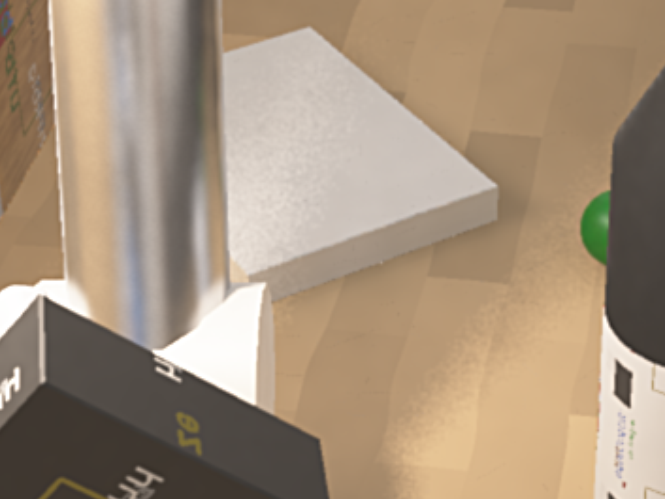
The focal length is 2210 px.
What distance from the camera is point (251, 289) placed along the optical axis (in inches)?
36.67

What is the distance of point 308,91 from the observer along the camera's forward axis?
1301 mm

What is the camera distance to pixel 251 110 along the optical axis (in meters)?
1.286

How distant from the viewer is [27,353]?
0.568 meters

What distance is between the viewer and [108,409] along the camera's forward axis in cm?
56.2

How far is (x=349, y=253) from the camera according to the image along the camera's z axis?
1.182 metres
